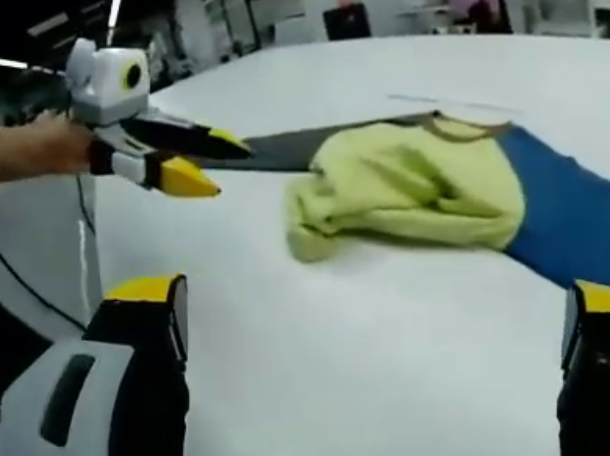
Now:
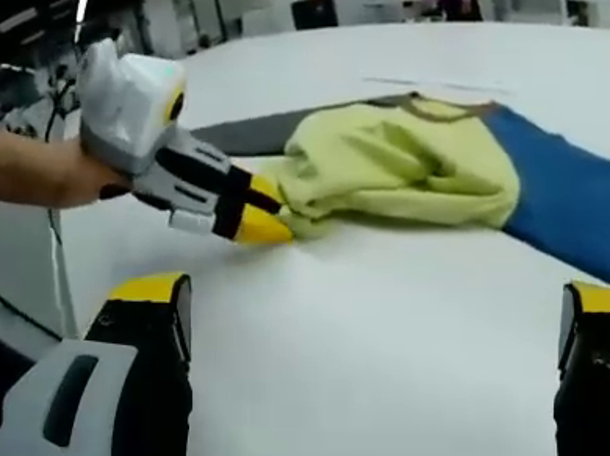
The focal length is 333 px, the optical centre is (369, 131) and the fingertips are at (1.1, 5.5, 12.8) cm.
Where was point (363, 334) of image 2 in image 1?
[365, 342]
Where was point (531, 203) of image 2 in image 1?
[534, 227]
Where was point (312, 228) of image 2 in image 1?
[326, 243]
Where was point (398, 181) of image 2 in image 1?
[410, 202]
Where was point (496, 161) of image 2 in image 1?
[505, 184]
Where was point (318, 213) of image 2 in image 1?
[333, 229]
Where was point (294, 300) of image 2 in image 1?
[306, 311]
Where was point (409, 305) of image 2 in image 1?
[409, 317]
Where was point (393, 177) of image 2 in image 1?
[406, 198]
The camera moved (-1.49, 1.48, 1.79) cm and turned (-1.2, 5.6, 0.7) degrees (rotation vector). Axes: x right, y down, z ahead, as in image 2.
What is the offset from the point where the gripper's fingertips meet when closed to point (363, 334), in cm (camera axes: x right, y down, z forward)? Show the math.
Match in image 1: (365, 342)
Lens distortion: large, but it mostly cancels out here
Corrected for the turn = (365, 342) rotated by (1.2, -5.6, -0.7) degrees = (335, 334)
Shift in x = 335 − 363 = -28 px
Pixels from centre = 335 − 369 = -34 px
Depth = (focal length × move right − pixels from centre × move ahead) / shift = (333 × (-1.49) − (-34) × 1.79) / (-28) = (-496.17 − (-60.86)) / (-28) = -435.31 / (-28) = 15.5 cm
Right of the camera ≈ -0.3 cm
Down from the camera ≈ 11.0 cm
From the fingertips = (right, down, depth) − fingertips = (-0.3, 11.0, 15.5) − (1.1, 5.5, 12.8) = (-1.4, 5.5, 2.7) cm
Would the fingertips close on that exact spot? no
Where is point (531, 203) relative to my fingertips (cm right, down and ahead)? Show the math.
Match in image 1: (534, 227)
Lens distortion: too large to triangulate
Depth ≈ 23.2 cm
Right of the camera ≈ 12.5 cm
Down from the camera ≈ 5.6 cm
From the fingertips = (right, down, depth) − fingertips = (12.5, 5.6, 23.2) − (1.1, 5.5, 12.8) = (11.4, 0.1, 10.4) cm
Would the fingertips close on that exact spot? no
